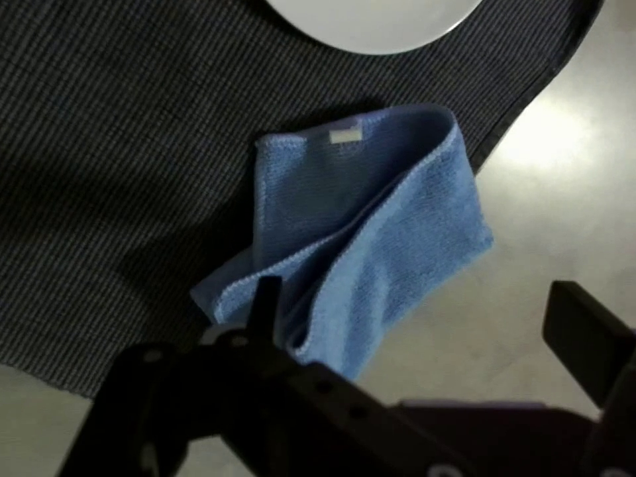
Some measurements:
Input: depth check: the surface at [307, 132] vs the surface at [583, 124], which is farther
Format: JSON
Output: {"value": "surface at [583, 124]"}
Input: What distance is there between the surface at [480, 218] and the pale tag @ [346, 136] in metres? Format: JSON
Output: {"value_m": 0.076}
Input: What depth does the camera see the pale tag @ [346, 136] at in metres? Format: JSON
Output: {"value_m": 0.219}
